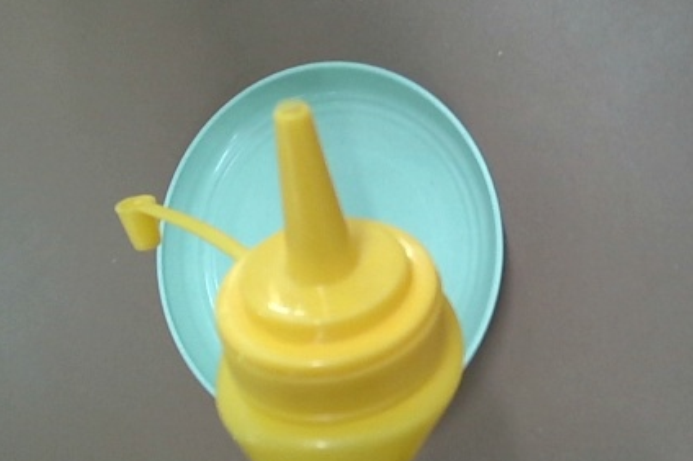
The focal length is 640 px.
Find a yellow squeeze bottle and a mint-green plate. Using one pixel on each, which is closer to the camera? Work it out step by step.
Yellow squeeze bottle: at (340, 337), depth ~ 9.3 cm
Mint-green plate: at (406, 165), depth ~ 34.3 cm
Comparison: 9.3 < 34.3
Closer: yellow squeeze bottle
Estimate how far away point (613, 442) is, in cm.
30.5
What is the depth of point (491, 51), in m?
0.342
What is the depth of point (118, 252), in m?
0.405
